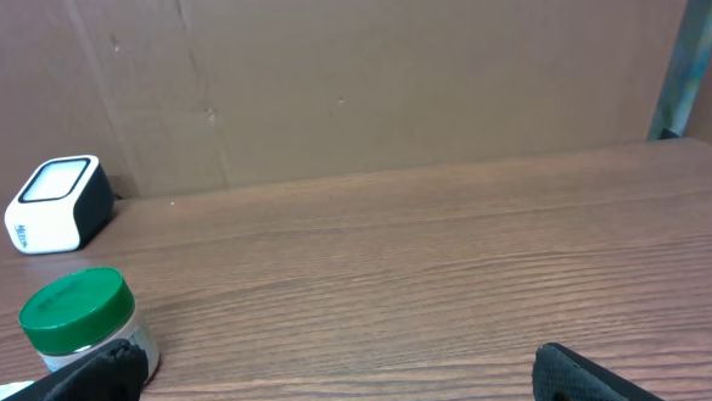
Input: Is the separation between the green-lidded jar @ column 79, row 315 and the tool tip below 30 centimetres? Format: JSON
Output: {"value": true}
